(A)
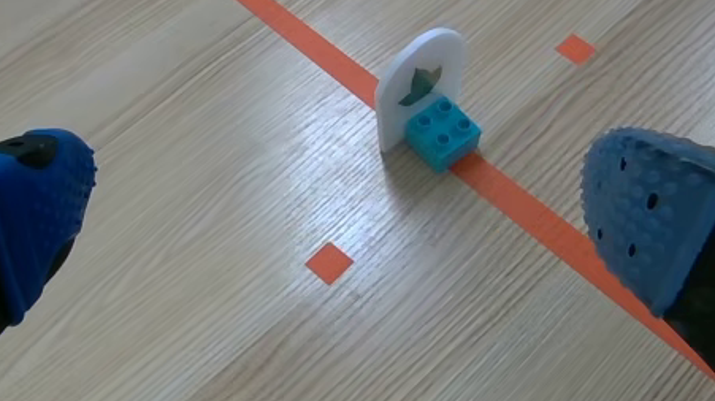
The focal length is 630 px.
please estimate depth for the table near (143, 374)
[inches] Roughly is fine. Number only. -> 13
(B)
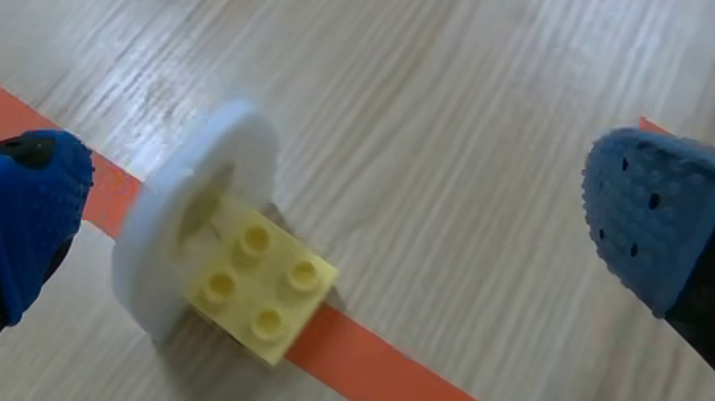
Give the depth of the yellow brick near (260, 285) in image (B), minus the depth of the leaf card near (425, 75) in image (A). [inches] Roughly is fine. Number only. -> -7
